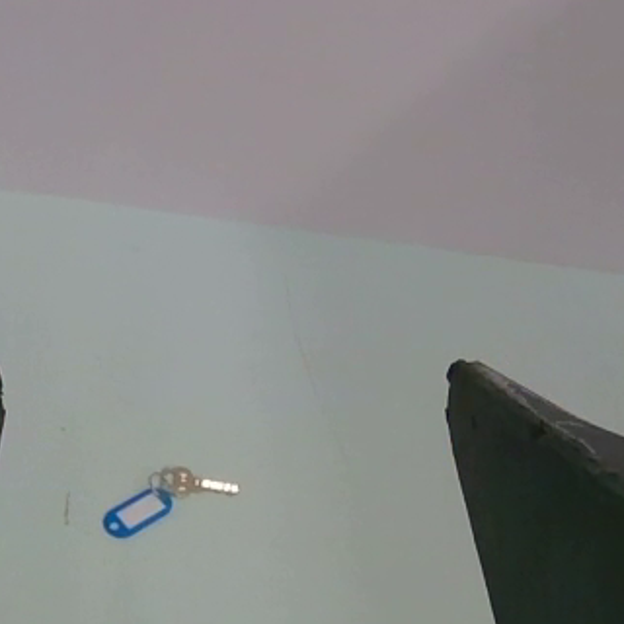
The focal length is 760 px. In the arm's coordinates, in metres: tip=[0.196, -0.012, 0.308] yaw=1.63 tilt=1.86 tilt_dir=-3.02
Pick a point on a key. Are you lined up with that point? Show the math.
Key: pixel (174, 480)
Where the gripper would land if lowered straight down: below the image
Offset right in the image ≈ 0.020 m
Offset up in the image ≈ 0.242 m
Image right, in the arm's axes = (cos(yaw), sin(yaw)) = (cos(1.63), sin(1.63)) = (-0.059, 0.998)
Image up, in the arm's axes = (-sin(yaw), cos(yaw)) = (-0.998, -0.059)
Move = offset right × image right + offset up × image up = 0.020 × (-0.059, 0.998) + 0.242 × (-0.998, -0.059) = (-0.243, 0.006) m
New position = tip + move = (0.196, -0.012) + (-0.243, 0.006) = (-0.047, -0.006) m
Length of the move = √((-0.243)² + 0.006²) = 0.243 m
Lined up (within 0.02 m)? 0.243 ≥ 0.02, so no
